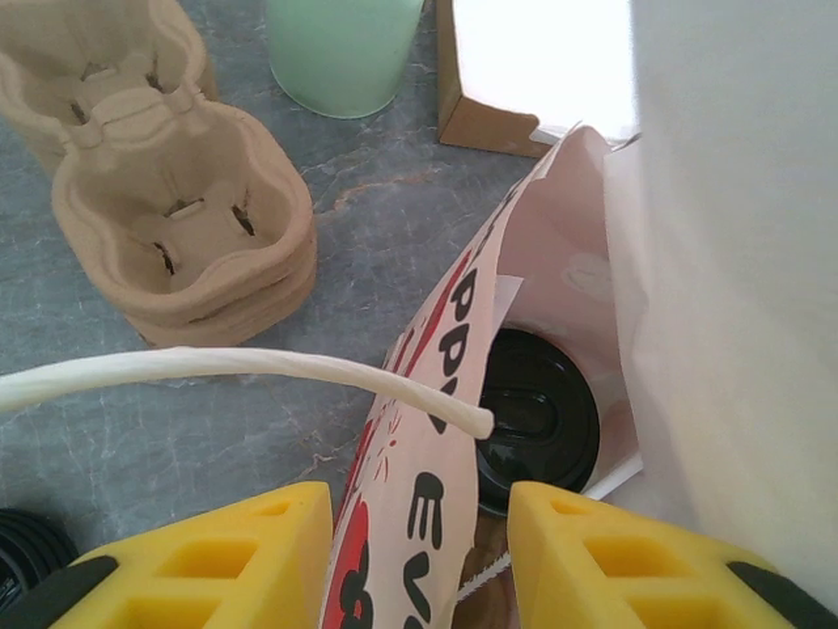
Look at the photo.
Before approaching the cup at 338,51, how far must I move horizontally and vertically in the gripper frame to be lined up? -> Shift 2.1 inches to the left and 3.2 inches up.
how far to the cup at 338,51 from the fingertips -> I estimate 12.6 inches.
